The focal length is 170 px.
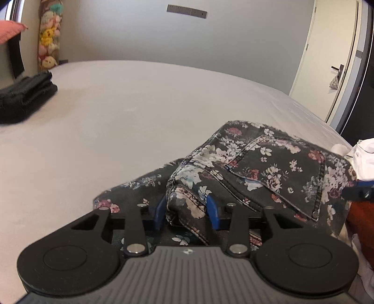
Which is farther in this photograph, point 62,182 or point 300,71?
point 300,71

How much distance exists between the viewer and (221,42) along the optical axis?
1.624 m

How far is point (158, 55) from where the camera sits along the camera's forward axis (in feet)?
5.352

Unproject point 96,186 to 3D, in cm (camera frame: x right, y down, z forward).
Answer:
(-11.8, 4.5, 19.4)

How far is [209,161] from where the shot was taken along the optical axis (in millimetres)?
213

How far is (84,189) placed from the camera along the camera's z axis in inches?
7.29

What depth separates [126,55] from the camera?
156.8 centimetres

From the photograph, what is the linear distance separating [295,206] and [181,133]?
0.242 metres

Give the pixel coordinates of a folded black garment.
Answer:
(23, 100)

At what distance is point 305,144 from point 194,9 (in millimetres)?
1885

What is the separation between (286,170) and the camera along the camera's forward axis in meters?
0.195

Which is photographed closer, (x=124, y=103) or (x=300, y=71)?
(x=124, y=103)

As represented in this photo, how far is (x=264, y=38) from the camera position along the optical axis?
161.2 cm

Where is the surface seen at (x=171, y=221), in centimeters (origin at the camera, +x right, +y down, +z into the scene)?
(-1.7, 6.6, 15.2)

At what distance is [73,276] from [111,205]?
12.3cm

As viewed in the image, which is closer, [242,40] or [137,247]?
[137,247]

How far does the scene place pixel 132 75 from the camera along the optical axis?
61.9 cm

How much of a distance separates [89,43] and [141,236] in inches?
81.98

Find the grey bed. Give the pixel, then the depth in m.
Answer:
(130, 112), 0.369 m
